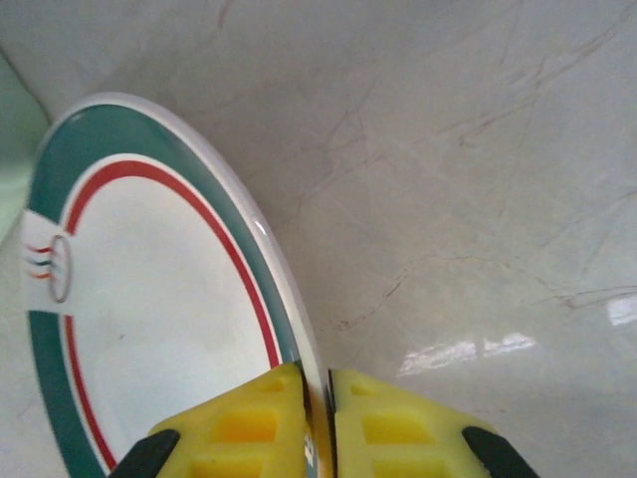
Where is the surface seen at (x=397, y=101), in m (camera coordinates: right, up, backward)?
(0.023, 0.038, -0.105)

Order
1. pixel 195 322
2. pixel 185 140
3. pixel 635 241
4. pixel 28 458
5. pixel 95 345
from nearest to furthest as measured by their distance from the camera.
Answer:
pixel 635 241, pixel 185 140, pixel 195 322, pixel 95 345, pixel 28 458

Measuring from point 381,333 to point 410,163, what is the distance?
0.053 metres

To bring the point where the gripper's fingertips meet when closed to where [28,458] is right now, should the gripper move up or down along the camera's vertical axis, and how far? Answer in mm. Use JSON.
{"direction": "down", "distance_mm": 102}

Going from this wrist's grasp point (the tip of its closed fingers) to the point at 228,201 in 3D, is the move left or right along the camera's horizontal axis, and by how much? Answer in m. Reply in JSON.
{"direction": "left", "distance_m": 0.027}

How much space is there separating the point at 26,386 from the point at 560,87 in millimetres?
288

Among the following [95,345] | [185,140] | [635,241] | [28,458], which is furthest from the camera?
[28,458]

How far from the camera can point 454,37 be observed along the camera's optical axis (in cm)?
9.7

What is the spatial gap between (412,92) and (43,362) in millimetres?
208

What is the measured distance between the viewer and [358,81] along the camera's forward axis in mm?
108

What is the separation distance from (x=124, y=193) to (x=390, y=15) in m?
0.109

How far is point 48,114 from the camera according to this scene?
0.162 meters

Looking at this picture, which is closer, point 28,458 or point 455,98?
point 455,98

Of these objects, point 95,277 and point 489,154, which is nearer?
point 489,154

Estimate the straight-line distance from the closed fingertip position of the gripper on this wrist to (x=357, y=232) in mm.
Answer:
47

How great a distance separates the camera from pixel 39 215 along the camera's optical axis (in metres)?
0.171

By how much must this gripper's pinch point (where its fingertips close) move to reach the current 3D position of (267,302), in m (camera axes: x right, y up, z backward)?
(-0.016, 0.015, -0.032)

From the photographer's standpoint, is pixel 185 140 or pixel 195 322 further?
pixel 195 322

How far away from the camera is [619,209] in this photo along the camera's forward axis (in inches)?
3.60

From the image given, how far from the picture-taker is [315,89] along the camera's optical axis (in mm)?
113

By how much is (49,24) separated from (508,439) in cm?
21.7

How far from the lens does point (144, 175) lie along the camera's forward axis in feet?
0.448

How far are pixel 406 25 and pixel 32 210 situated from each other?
6.69 inches

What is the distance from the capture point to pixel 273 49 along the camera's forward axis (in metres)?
0.114

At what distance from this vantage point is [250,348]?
136 millimetres

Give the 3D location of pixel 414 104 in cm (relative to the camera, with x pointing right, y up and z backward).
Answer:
(2.7, 3.6, -10.4)

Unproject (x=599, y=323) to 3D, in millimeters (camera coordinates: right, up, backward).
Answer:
(73, -21, -99)
